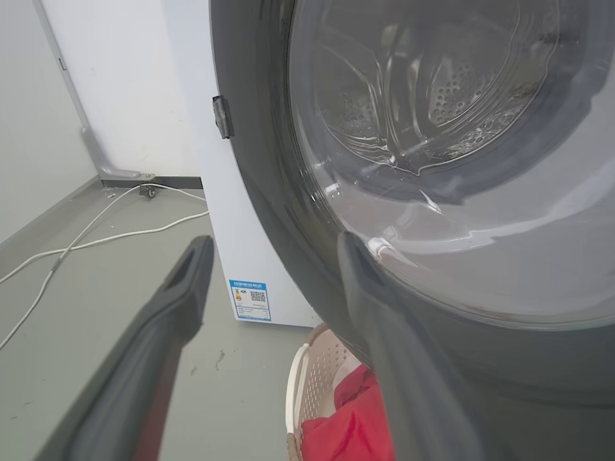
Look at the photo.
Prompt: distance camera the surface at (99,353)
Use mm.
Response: 610 mm or so.

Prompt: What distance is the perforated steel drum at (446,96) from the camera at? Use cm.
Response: Roughly 39 cm from the viewpoint.

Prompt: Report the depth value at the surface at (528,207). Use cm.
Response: The surface at (528,207) sits about 42 cm away.

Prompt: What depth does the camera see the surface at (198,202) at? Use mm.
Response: It's about 1082 mm away.

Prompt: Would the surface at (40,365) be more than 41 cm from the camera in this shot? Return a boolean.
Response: true

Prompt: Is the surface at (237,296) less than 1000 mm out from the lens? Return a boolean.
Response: true

